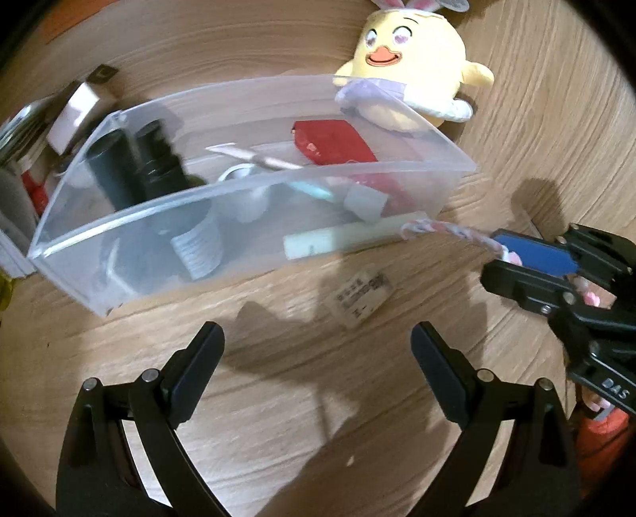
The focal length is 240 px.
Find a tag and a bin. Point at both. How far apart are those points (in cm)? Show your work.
Tag: pixel (359, 299), depth: about 14.3 cm
Bin: pixel (130, 220), depth: about 7.4 cm
Offset in the image plane: about 10.6 cm
Depth offset = 14.3 - 7.4 = 6.9 cm
Total distance = sqrt(offset in the image plane^2 + depth offset^2) = sqrt(10.6^2 + 6.9^2) = 12.6 cm
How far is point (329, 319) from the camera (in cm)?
13.7
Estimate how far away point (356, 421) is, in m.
0.105
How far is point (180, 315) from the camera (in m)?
0.127
